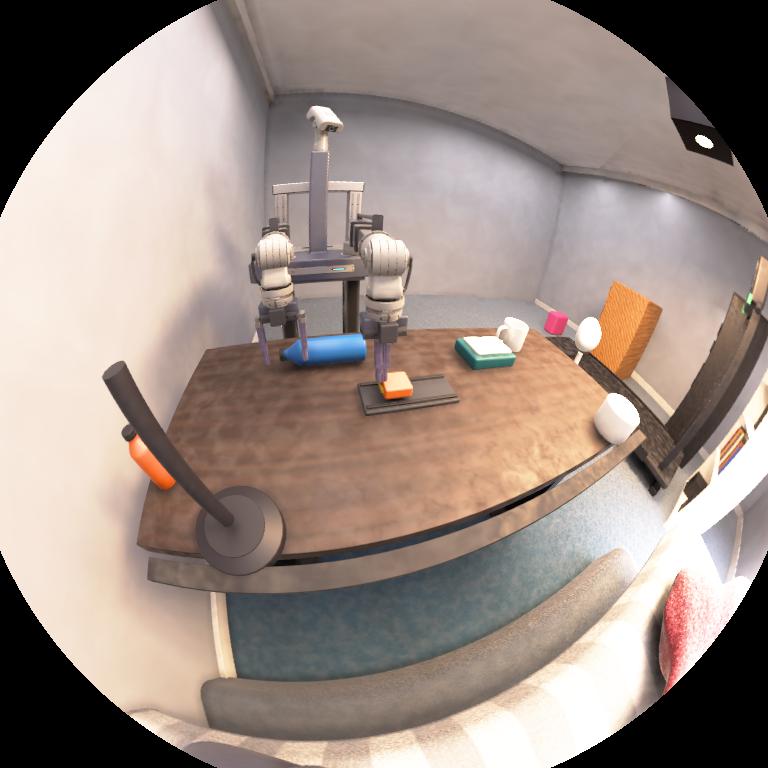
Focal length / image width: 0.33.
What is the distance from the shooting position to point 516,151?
6.994 ft

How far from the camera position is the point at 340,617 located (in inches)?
25.41

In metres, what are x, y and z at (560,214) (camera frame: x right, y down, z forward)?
(2.948, -2.831, 2.804)

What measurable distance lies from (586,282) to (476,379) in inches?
152.63

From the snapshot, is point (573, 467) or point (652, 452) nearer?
point (573, 467)

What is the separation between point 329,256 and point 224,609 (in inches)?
58.89

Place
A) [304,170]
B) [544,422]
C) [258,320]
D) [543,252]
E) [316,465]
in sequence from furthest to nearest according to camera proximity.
[543,252] → [304,170] → [544,422] → [258,320] → [316,465]

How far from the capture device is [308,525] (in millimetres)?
322

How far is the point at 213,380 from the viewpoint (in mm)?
557

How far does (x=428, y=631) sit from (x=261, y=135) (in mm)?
3793

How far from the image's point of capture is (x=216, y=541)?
24.8cm

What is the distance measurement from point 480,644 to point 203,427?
105.4 centimetres

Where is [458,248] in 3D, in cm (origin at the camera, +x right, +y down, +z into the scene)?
(102.8, -187.0, 303.6)

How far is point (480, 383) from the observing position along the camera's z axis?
0.626m

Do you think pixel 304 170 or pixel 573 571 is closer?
pixel 573 571

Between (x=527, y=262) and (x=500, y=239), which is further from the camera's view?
(x=527, y=262)

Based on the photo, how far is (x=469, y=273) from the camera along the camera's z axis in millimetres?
3319

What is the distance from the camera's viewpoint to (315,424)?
0.481m

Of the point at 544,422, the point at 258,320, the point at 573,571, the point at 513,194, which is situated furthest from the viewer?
the point at 513,194

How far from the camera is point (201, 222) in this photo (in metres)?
0.828

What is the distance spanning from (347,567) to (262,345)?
0.461 m

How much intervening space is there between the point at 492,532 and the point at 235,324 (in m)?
1.792

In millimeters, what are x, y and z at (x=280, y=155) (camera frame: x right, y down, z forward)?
(-1130, -2494, 1782)
